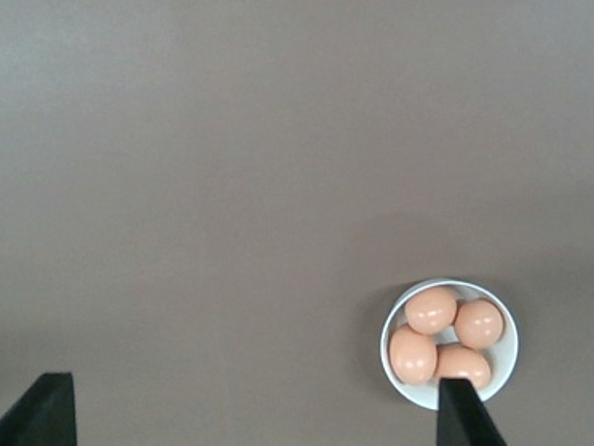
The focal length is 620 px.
Taking depth into account, the orange-brown egg at (478, 322) and the bowl at (502, 354) are 4.2 cm apart.
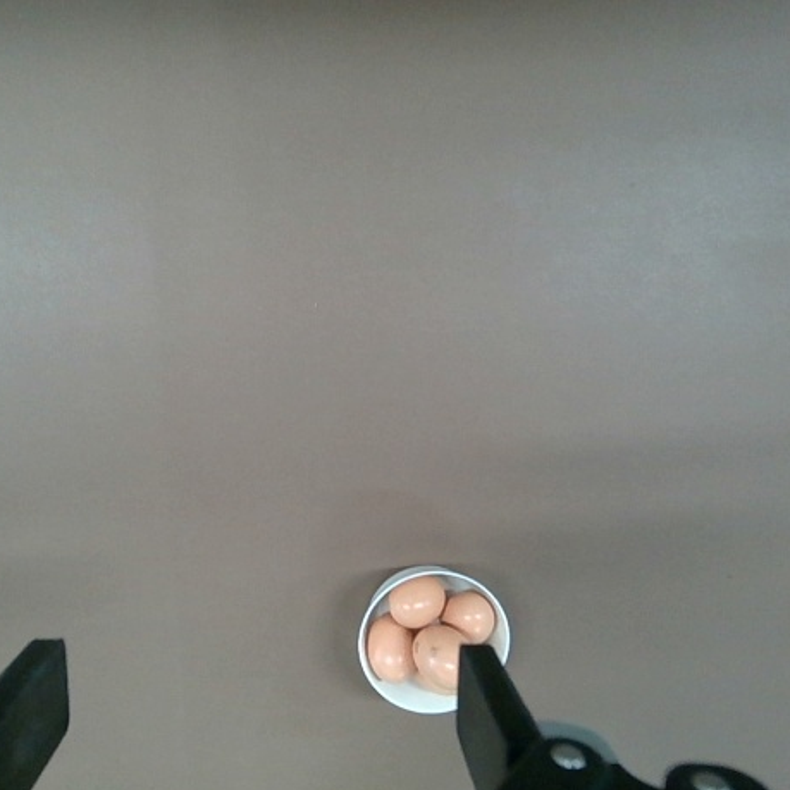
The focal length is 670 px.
Taking depth into account, the orange-brown egg at (386, 641) and the bowl at (408, 696) are 4.9 cm apart.
